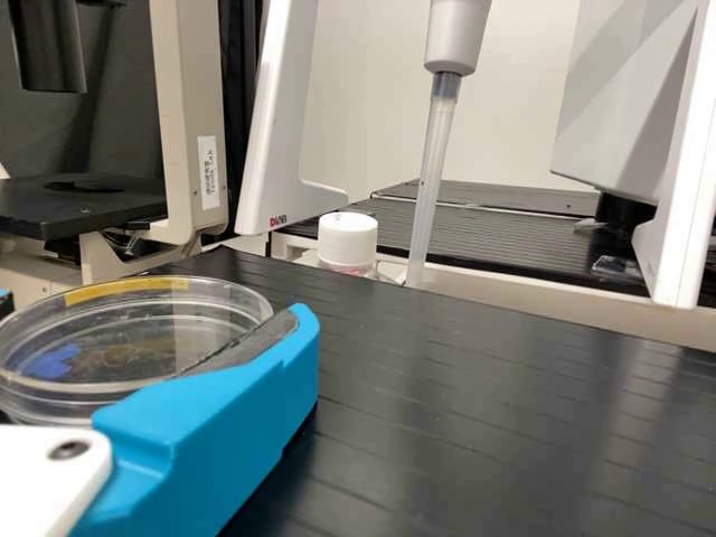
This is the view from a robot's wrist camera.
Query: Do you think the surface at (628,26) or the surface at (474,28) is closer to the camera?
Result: The surface at (474,28).
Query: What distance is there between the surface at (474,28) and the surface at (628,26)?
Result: ~19.6 centimeters.
